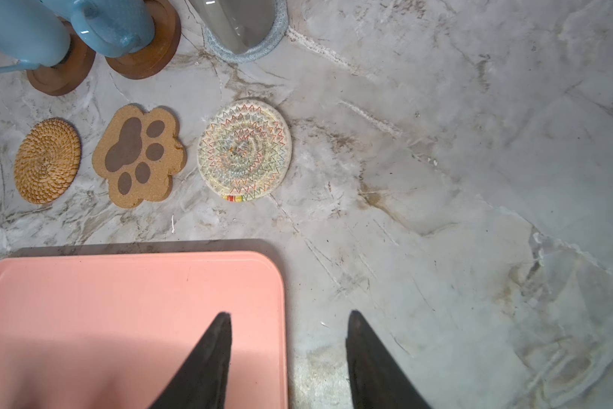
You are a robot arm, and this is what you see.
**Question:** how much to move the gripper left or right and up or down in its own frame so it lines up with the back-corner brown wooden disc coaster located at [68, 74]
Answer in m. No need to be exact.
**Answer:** Left 0.30 metres / up 0.05 metres

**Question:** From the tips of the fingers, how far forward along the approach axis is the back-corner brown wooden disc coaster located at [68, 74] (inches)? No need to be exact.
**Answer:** About 12 inches

